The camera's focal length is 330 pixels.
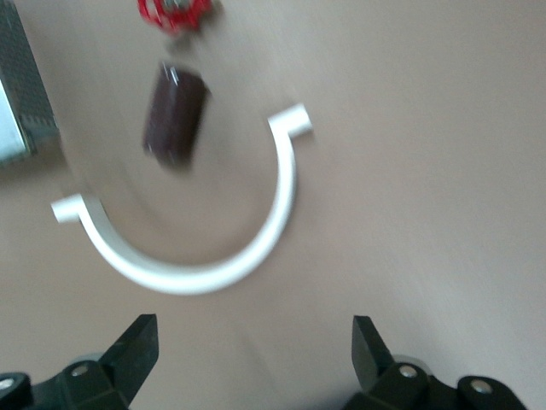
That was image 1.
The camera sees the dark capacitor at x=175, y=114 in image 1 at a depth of 22cm.
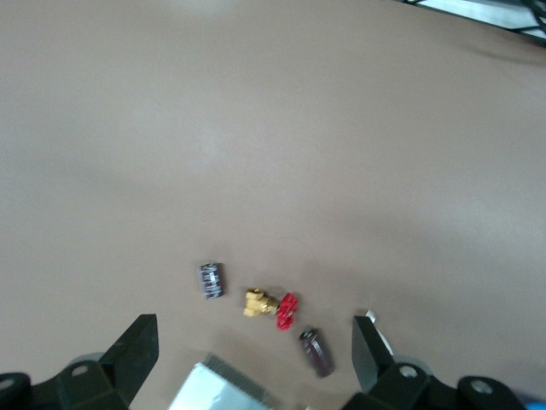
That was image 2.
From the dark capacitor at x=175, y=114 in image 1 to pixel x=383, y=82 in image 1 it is 14cm.
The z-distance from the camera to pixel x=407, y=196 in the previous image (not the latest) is 23cm.
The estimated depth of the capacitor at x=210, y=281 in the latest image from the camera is 48cm.
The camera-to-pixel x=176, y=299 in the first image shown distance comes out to 26cm.
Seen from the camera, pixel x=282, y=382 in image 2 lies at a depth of 50cm.
